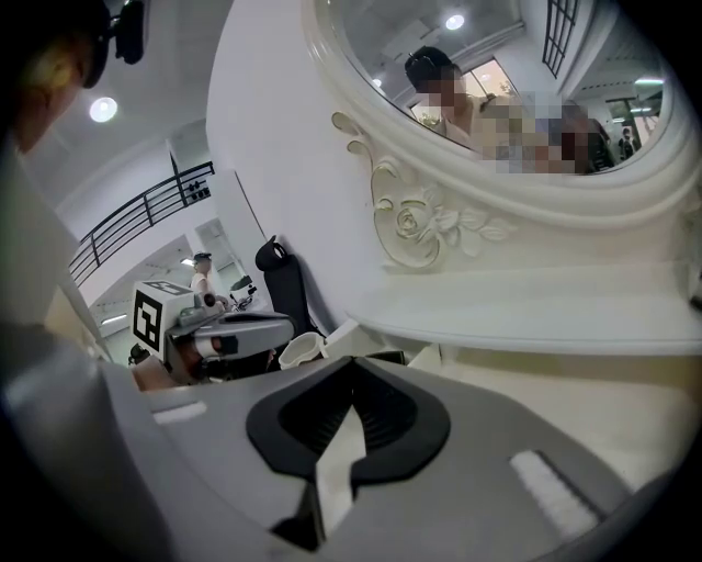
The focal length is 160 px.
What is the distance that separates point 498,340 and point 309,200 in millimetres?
563

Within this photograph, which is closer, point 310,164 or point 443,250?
point 443,250

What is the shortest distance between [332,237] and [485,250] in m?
0.418

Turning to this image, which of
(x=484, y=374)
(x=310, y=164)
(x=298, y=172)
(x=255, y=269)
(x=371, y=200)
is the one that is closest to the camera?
(x=484, y=374)

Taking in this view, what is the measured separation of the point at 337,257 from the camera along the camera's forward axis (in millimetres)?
552

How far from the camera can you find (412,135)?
163 mm

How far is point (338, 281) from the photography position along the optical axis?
63.7 centimetres

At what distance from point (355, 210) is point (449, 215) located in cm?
23.1

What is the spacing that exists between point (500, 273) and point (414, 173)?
17.8cm

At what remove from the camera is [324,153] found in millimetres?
350

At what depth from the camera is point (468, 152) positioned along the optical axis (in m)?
0.137

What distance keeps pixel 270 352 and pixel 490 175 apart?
0.318 m

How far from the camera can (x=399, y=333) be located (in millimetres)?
186

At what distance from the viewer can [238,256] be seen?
3.672 feet

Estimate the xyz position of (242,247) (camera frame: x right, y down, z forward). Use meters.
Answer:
(-0.866, -0.216, 1.132)

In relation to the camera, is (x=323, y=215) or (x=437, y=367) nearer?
(x=437, y=367)

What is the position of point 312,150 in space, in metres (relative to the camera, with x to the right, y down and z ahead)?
(-0.113, -0.331, 0.371)

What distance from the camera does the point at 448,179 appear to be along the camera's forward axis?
0.167 metres

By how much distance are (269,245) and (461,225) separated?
92.4 centimetres

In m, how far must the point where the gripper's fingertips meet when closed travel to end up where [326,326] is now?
1.074

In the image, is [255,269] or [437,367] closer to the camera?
[437,367]

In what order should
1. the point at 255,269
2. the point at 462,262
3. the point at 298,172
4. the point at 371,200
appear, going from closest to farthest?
the point at 462,262, the point at 371,200, the point at 298,172, the point at 255,269

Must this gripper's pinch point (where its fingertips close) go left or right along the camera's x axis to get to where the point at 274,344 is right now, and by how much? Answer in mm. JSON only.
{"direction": "left", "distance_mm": 76}

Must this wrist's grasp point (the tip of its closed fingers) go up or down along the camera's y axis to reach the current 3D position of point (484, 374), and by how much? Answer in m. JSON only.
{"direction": "down", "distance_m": 0.071}

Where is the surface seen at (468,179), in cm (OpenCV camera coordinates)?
(12.8, -10.8, 14.8)

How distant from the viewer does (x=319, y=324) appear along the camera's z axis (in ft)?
4.008

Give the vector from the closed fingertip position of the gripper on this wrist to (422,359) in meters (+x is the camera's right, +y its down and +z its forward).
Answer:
(0.088, 0.046, 0.068)
